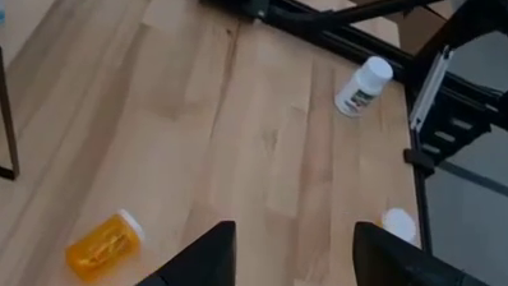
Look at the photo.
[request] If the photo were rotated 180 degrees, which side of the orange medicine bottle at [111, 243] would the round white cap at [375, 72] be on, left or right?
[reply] left
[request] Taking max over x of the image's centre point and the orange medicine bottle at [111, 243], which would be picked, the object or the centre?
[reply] the centre
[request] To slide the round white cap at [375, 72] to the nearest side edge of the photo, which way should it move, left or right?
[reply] right
